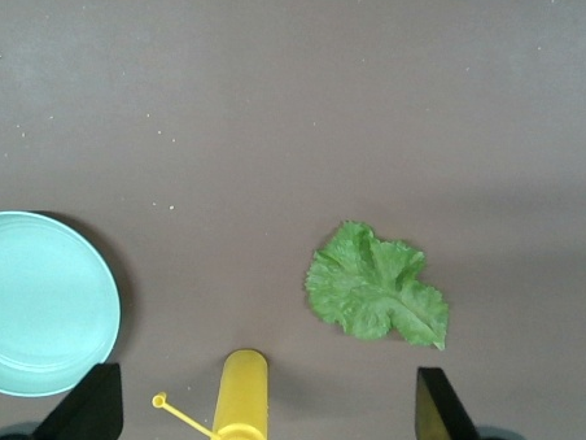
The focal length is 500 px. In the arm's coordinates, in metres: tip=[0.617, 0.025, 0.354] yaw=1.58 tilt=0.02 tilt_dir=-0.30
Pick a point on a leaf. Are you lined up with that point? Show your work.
Leaf: pixel (364, 290)
Going straight down, the gripper lands at: (294, 207)
Gap right in the image ≈ 0.072 m
Gap up in the image ≈ -0.086 m
Image right, in the arm's axes = (cos(yaw), sin(yaw)) = (cos(1.58), sin(1.58)) = (-0.009, 1.000)
Image up, in the arm's axes = (-sin(yaw), cos(yaw)) = (-1.000, -0.009)
Move = gap right × image right + gap up × image up = 0.072 × (-0.009, 1.000) + (-0.086) × (-1.000, -0.009) = (0.085, 0.073) m
Goal = tip + move = (0.617, 0.025) + (0.085, 0.073) = (0.702, 0.098) m
Length of the move = √(0.085² + 0.073²) = 0.112 m
Lined up (within 0.02 m)? 0.112 ≥ 0.02, so no
